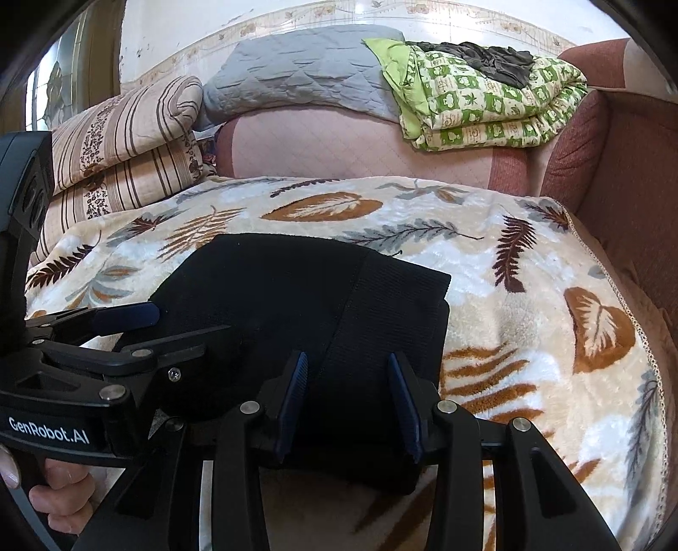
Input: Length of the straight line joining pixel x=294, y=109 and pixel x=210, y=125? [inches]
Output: ~11.1in
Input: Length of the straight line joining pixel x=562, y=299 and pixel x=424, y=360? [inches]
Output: ~5.8in
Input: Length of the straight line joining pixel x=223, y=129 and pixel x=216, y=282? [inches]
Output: ~25.9in
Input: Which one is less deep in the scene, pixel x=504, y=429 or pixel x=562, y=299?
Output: pixel x=504, y=429
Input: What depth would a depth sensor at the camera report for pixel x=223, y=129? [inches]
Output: ~22.4in
